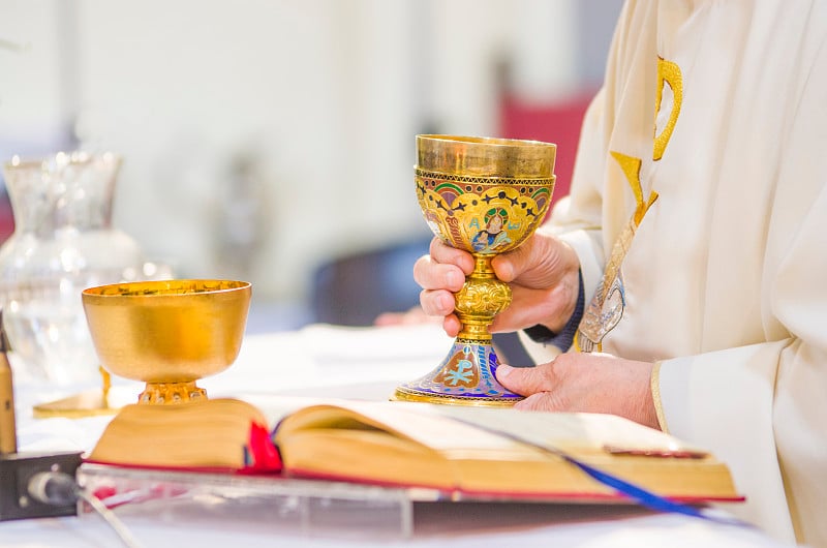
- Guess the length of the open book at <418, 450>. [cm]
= 38.6
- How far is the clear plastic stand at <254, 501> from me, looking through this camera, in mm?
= 1035
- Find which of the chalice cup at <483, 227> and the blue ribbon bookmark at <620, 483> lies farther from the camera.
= chalice cup
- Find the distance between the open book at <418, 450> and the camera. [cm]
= 98.2
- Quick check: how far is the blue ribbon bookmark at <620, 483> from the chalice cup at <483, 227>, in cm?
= 37.0
